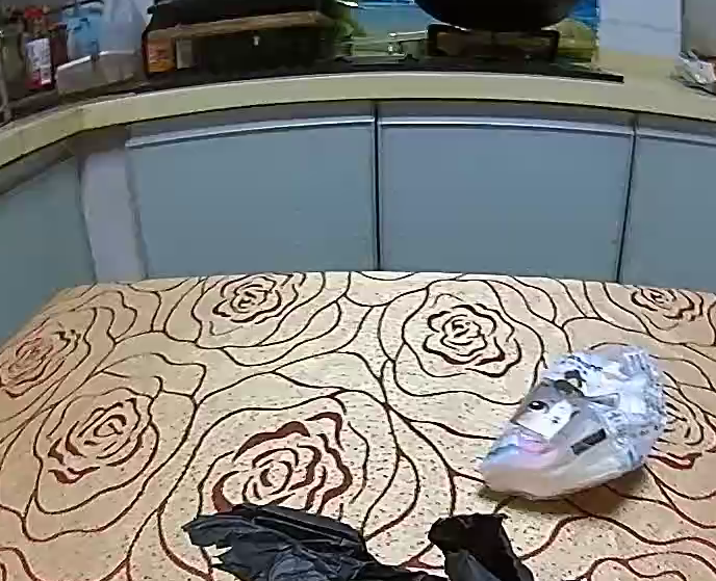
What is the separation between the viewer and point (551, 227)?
0.913 m

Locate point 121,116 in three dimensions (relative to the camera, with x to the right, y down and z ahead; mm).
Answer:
(-348, -268, 880)

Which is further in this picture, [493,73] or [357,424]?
[493,73]

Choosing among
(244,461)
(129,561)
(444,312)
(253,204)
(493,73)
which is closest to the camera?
(129,561)

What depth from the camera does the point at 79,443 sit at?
0.913 feet

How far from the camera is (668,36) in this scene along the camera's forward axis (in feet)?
4.217

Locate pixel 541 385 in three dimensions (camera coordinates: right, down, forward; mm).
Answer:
(72, 36, 244)

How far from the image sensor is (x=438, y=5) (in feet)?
3.345

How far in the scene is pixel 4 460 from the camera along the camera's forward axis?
270 millimetres

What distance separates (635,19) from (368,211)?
86.2 centimetres

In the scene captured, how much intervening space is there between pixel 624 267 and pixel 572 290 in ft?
1.966

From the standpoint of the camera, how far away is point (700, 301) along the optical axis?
0.376 metres

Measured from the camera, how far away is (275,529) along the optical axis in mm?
136

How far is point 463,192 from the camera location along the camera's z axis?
0.904 meters

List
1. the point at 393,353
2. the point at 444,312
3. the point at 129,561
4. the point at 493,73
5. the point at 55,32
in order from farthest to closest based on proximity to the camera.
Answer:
the point at 55,32 → the point at 493,73 → the point at 444,312 → the point at 393,353 → the point at 129,561

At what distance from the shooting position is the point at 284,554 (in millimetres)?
129

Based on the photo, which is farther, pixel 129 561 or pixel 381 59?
pixel 381 59

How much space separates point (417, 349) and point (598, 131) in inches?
25.89

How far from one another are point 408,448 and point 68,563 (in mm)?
145

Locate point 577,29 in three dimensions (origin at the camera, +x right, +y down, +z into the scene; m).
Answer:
(0.448, -0.602, 1.287)

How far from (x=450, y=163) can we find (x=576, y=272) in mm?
254

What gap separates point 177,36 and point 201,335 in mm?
758

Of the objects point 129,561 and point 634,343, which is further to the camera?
point 634,343
